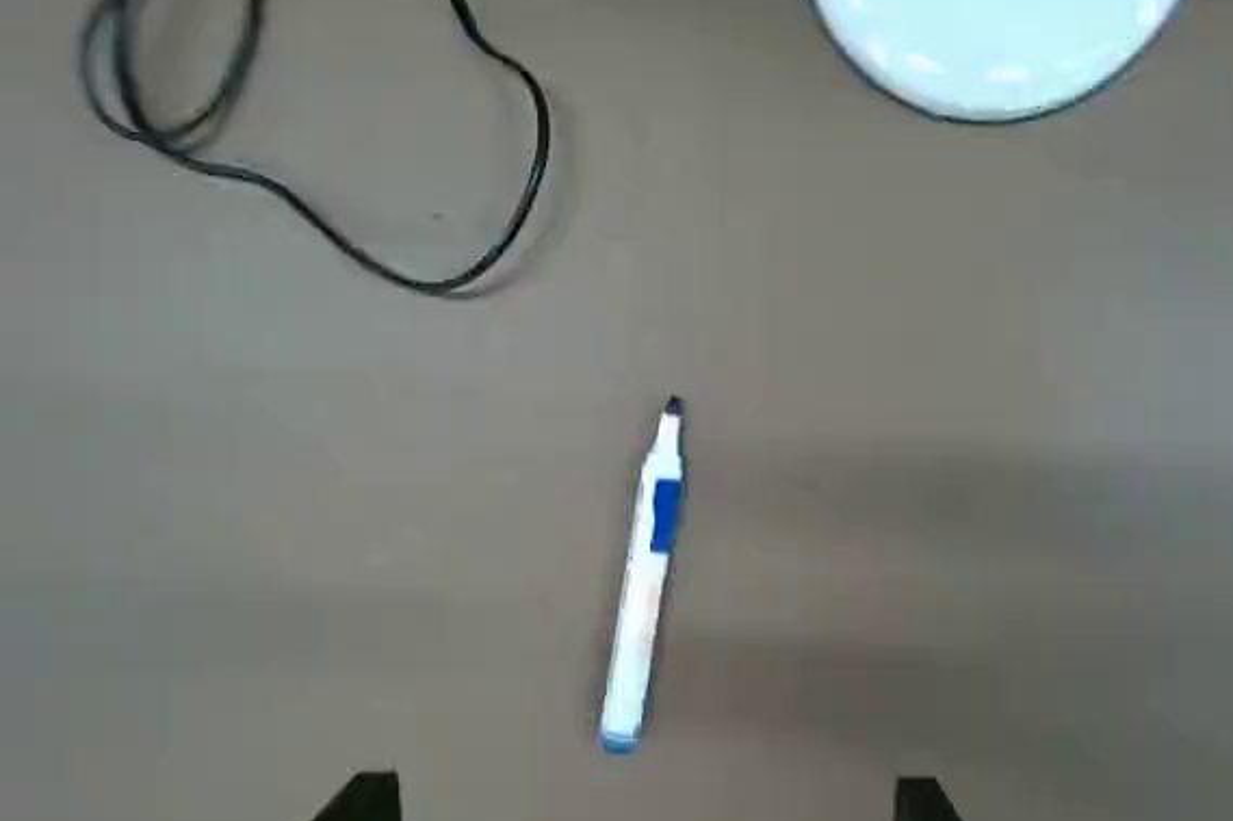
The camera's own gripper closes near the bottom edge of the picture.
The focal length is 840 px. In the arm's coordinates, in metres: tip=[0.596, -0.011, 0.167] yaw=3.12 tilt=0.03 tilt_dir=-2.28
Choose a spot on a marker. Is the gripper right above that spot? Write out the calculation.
Marker: at (662, 473)
Where the gripper would land: (675, 601)
Error right in the image ≈ -0.004 m
Error up in the image ≈ 0.050 m
Image right, in the arm's axes = (cos(yaw), sin(yaw)) = (cos(3.12), sin(3.12)) = (-1.000, 0.022)
Image up, in the arm's axes = (-sin(yaw), cos(yaw)) = (-0.022, -1.000)
Move = error right × image right + error up × image up = -0.004 × (-1.000, 0.022) + 0.050 × (-0.022, -1.000) = (0.003, -0.050) m
New position = tip + move = (0.596, -0.011) + (0.003, -0.050) = (0.599, -0.061) m
Length of the move = √(0.003² + (-0.050)²) = 0.050 m
Lined up (within 0.02 m)? 0.050 ≥ 0.02, so no
